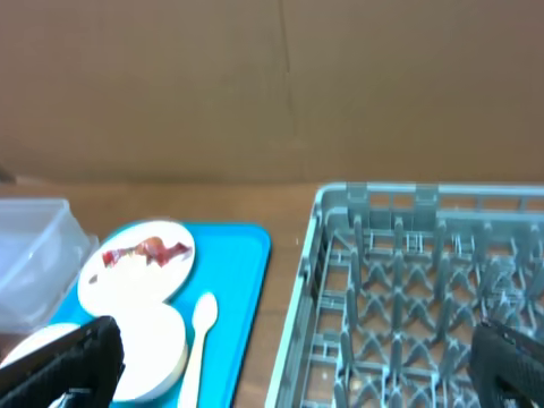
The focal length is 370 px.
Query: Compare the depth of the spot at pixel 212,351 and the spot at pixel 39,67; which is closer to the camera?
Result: spot at pixel 212,351
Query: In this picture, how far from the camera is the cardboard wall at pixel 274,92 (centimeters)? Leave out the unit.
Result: 57.7
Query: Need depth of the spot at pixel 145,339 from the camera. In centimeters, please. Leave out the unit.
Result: 48.2
